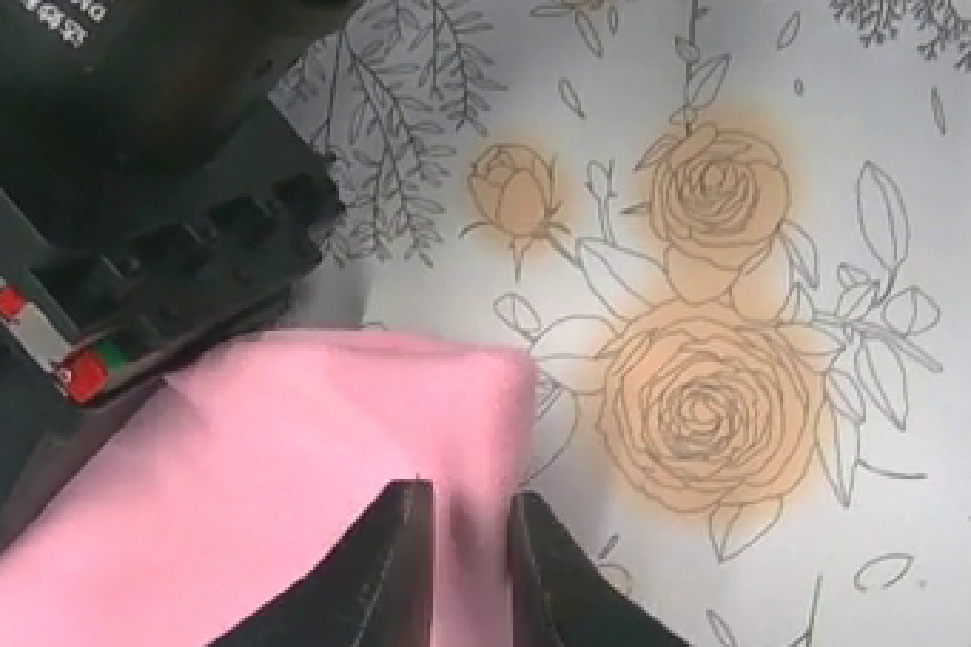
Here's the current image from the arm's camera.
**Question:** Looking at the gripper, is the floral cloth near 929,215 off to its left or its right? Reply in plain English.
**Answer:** Right, no doubt.

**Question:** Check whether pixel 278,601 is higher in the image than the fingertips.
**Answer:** No.

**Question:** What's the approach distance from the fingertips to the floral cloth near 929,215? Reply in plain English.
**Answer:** Roughly 2.9 in ahead of the tips.

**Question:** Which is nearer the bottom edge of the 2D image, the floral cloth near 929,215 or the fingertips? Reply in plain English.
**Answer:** The fingertips are nearer the bottom of the 2D image than the floral cloth near 929,215.

